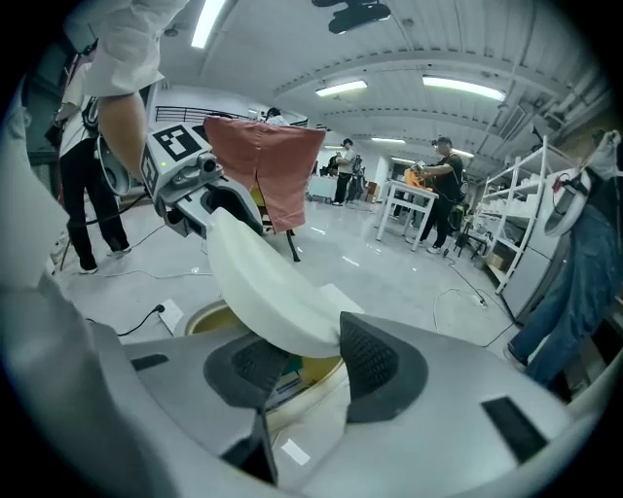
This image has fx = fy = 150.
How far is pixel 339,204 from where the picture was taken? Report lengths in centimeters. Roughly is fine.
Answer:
about 394 centimeters
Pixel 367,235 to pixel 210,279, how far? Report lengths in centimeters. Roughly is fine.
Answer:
about 187 centimeters
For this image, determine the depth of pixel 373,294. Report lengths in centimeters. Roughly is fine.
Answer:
about 93 centimeters
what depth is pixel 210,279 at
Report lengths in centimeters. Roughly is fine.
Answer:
about 78 centimeters
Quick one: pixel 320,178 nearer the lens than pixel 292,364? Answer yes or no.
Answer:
no
